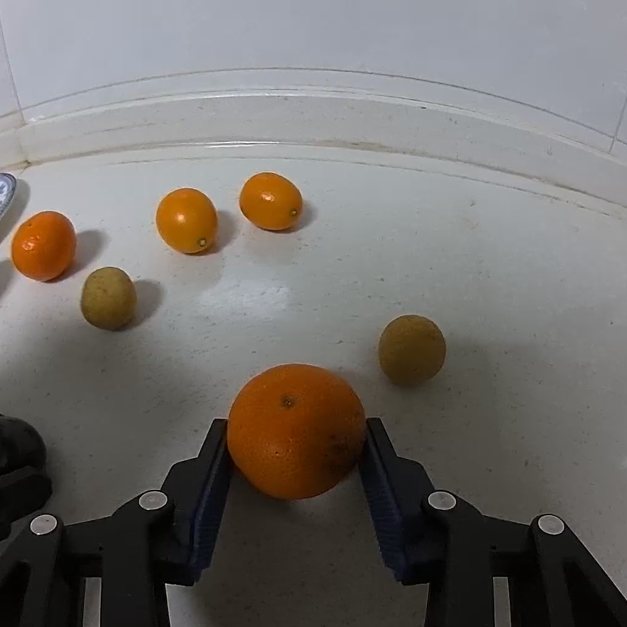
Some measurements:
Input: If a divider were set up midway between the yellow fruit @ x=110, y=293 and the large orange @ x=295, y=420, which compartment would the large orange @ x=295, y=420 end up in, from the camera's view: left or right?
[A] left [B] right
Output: [B]
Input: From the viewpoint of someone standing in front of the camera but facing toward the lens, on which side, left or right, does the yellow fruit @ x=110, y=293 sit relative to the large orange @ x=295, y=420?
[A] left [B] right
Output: [B]
